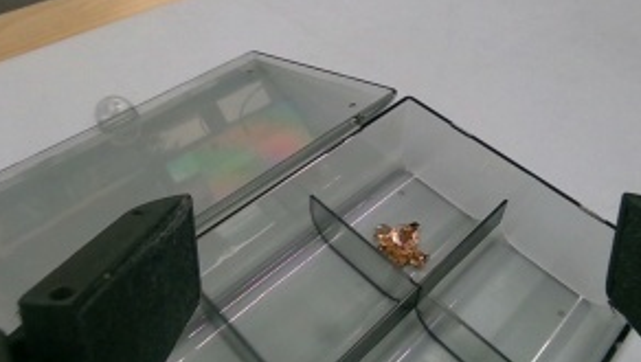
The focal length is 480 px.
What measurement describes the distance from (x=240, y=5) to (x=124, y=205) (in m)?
0.185

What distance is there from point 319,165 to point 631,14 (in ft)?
1.004

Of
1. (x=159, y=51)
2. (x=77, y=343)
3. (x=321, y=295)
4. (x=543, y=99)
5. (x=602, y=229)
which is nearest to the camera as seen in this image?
(x=77, y=343)

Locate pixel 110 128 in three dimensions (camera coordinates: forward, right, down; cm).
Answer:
(25.8, -10.9, -2.7)

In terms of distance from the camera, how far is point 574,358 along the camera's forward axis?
176mm

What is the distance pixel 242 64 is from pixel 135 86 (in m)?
0.063

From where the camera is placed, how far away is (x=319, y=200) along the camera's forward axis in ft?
0.648

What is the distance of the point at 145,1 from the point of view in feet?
1.237

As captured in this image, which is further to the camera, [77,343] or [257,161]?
[257,161]

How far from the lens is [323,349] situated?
179 millimetres

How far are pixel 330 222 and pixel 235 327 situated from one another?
55 mm

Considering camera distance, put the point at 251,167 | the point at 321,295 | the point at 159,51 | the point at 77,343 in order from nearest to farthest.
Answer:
the point at 77,343, the point at 321,295, the point at 251,167, the point at 159,51

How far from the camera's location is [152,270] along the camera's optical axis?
7.7cm

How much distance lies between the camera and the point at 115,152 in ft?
0.812

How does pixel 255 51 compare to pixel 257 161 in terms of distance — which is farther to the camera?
pixel 255 51

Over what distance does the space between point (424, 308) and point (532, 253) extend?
58mm

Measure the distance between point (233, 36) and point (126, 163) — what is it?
0.123m

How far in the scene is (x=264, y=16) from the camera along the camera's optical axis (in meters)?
0.337

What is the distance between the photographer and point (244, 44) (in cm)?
31.5

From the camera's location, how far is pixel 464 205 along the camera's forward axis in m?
0.221

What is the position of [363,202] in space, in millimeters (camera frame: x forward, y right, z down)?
(227, 21, 11)

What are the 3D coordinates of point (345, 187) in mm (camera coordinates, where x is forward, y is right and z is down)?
(226, 12, 3)

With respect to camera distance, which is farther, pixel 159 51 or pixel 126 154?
pixel 159 51
